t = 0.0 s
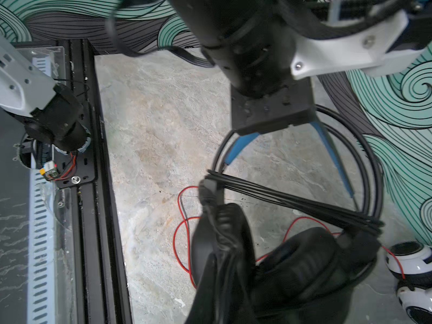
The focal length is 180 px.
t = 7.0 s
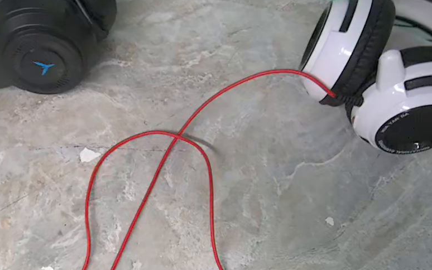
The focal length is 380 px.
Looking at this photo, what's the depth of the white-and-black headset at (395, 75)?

351 millimetres.

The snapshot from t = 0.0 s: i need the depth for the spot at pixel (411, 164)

483 millimetres.

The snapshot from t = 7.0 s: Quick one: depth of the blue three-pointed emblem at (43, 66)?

346 millimetres.

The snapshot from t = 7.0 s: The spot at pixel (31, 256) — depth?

317 millimetres.

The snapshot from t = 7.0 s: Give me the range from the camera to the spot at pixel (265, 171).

394 millimetres.

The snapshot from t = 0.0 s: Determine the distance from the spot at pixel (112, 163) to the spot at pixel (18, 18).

418 millimetres.

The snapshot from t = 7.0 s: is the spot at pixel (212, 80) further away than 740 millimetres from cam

No.

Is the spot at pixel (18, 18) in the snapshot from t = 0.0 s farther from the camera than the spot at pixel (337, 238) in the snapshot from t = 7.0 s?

Yes.

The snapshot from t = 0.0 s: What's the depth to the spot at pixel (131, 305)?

340 millimetres.

